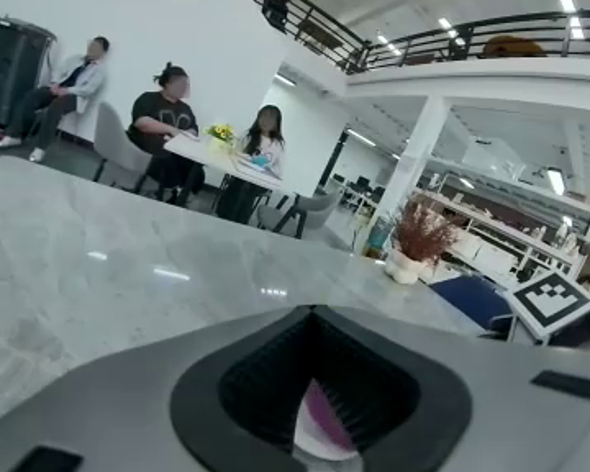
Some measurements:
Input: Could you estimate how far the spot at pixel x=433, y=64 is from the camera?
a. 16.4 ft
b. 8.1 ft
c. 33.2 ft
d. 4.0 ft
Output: b
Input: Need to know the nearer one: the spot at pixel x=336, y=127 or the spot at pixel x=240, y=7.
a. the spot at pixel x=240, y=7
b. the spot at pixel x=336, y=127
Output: a
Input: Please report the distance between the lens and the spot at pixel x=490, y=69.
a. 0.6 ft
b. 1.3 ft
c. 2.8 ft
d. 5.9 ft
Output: d
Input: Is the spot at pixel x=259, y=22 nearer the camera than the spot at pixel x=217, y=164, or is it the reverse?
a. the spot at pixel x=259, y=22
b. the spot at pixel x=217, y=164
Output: b
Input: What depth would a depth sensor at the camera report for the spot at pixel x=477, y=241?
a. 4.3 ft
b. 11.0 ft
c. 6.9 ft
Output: c
